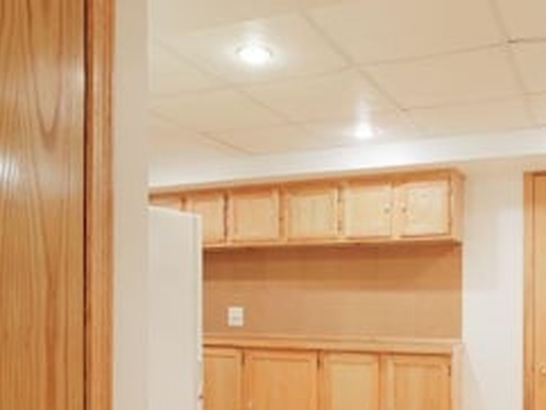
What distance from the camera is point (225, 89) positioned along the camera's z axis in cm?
291

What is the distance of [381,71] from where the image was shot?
2593 mm

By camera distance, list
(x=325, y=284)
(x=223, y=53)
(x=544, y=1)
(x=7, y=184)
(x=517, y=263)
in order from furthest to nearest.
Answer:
(x=325, y=284), (x=517, y=263), (x=223, y=53), (x=544, y=1), (x=7, y=184)

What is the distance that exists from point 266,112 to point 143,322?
2.03 meters

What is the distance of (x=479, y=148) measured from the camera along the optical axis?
11.1 ft

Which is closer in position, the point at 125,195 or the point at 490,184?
the point at 125,195

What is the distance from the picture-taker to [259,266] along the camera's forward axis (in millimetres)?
4491

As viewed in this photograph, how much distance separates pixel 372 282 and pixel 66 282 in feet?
10.2

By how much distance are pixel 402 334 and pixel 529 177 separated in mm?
1343

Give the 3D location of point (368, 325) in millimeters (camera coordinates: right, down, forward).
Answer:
(709, 886, 3990)

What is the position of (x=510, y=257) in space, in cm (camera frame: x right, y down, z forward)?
(158, 35, 358)

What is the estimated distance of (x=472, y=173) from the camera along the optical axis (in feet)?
12.1

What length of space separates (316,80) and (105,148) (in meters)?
1.63

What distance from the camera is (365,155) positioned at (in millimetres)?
3750

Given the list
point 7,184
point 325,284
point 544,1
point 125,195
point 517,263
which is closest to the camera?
point 7,184

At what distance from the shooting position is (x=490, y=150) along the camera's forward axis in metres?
3.34

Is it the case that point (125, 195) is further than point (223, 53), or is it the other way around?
point (223, 53)

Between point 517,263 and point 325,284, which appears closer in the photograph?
point 517,263

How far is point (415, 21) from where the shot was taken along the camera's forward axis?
2.13 m

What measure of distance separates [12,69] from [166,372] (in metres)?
1.17

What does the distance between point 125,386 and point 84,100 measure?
0.61 metres

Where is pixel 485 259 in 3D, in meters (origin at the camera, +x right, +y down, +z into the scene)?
(1.44, 0.37, 3.66)

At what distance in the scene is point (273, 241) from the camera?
13.5 feet
